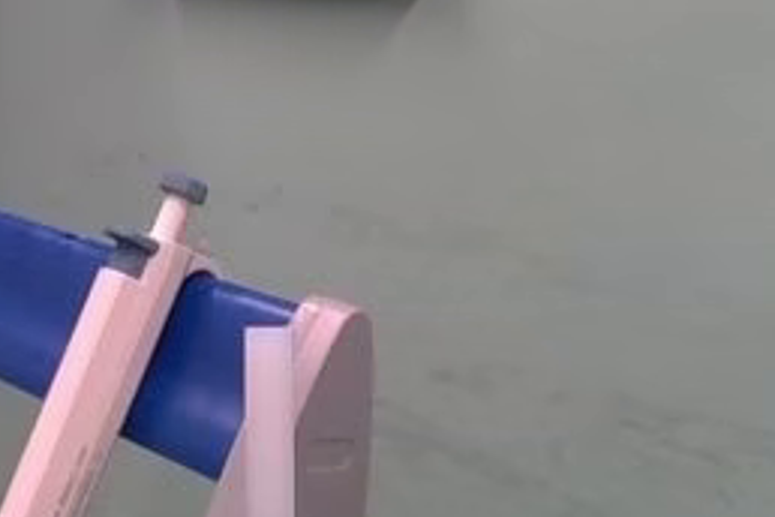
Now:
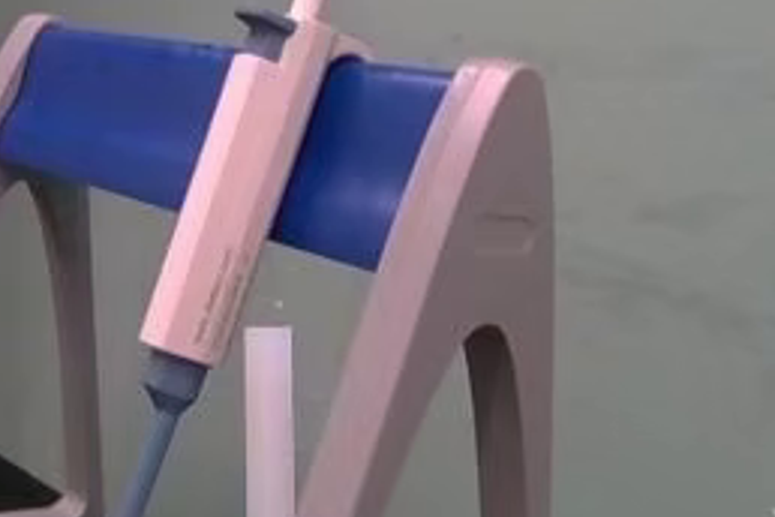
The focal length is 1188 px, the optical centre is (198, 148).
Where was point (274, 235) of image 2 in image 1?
[124, 433]
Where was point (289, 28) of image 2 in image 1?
[152, 248]
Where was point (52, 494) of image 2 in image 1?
out of view
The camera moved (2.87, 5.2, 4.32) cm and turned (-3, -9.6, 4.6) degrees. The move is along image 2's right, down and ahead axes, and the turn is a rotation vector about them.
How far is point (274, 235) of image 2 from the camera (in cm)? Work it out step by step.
Same point in image 1: (124, 433)
Lens distortion: small
With the camera's turn undone = (124, 433) rotated by (3, 9.6, -4.6) degrees = (344, 366)
Disparity in y = 366 − 235 = 131 px
Pixels from centre = 366 − 148 = 218 px
Depth = (focal length × move down − pixels from centre × move ahead) ÷ disparity = (1188 × 5.2 − 218 × 4.32) ÷ 131 = (6177.6 − 941.76) ÷ 131 = 5235.84 ÷ 131 = 40.0 cm
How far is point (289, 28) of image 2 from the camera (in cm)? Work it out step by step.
Same point in image 1: (152, 248)
Lens distortion: small
With the camera's turn undone = (152, 248) rotated by (3, 9.6, -4.6) degrees = (357, 181)
Disparity in y = 181 − 28 = 153 px
Pixels from centre = 181 − 148 = 33 px
Depth = (focal length × move down − pixels from centre × move ahead) ÷ disparity = (1188 × 5.2 − 33 × 4.32) ÷ 153 = (6177.6 − 142.56) ÷ 153 = 6035.04 ÷ 153 = 39.4 cm
